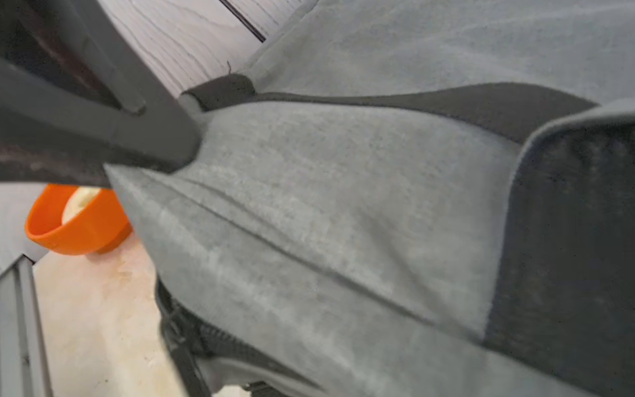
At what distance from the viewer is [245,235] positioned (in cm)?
8.9

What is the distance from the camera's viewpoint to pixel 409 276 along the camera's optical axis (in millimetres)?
80

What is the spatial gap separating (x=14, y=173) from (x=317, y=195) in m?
0.067

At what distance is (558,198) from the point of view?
0.091m

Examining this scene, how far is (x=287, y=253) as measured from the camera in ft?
0.272

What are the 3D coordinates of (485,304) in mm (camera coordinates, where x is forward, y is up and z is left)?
(78, -15, -25)

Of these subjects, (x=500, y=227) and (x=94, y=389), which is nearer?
(x=500, y=227)

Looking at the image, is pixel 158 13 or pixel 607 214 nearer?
pixel 607 214

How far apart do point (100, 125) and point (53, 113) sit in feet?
0.033

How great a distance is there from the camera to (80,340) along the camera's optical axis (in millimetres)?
315

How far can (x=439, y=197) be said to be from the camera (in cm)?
9.2

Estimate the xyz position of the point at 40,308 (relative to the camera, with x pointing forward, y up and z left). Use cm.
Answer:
(36.5, -9.2, 24.6)

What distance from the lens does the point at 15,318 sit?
1.215 ft

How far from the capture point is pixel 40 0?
0.313 feet

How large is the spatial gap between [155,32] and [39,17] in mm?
395

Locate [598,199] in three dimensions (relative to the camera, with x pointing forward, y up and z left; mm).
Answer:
(92, 0, -48)

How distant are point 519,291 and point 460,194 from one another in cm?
2.1

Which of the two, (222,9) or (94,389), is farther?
(222,9)

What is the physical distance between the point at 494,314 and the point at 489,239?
0.015 metres

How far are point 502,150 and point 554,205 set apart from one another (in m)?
0.015

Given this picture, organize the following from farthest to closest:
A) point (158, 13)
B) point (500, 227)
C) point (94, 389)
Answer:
point (158, 13) > point (94, 389) > point (500, 227)

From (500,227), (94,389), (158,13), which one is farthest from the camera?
(158,13)

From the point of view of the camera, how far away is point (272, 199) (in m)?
0.091
